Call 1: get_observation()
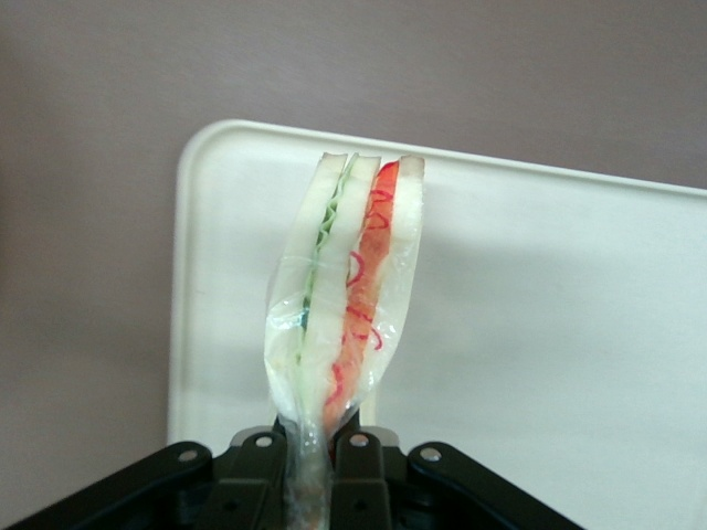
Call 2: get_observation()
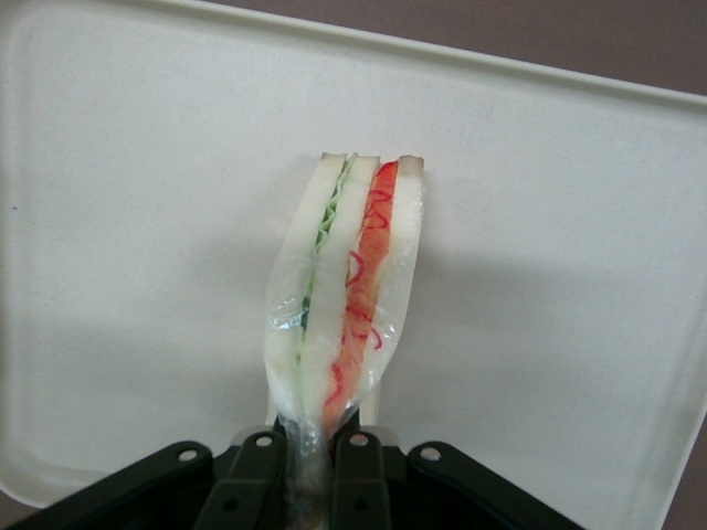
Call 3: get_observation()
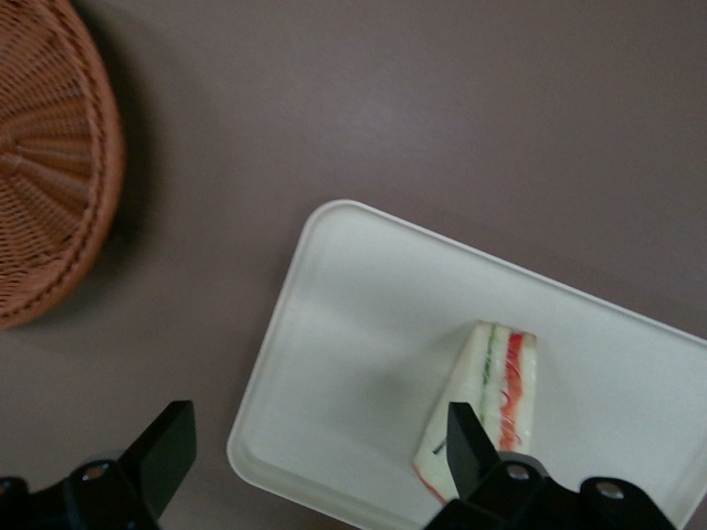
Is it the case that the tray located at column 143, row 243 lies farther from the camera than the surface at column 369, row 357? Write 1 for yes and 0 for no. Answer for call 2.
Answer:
1
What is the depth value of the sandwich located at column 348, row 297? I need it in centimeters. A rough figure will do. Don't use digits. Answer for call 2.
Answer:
sixteen centimetres
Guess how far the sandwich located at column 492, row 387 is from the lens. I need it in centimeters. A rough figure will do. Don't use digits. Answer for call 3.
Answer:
thirty-one centimetres
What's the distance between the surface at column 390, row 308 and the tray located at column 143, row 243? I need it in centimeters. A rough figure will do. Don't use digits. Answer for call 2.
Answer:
fourteen centimetres
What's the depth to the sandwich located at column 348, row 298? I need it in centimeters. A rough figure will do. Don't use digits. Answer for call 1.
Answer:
sixteen centimetres
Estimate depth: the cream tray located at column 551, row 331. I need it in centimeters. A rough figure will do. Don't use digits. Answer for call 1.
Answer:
twenty-six centimetres
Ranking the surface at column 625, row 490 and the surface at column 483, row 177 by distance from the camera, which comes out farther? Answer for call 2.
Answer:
the surface at column 625, row 490
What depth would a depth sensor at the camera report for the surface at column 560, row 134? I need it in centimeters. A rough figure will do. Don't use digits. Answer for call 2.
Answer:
twenty centimetres
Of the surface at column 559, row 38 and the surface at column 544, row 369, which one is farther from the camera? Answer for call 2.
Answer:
the surface at column 544, row 369
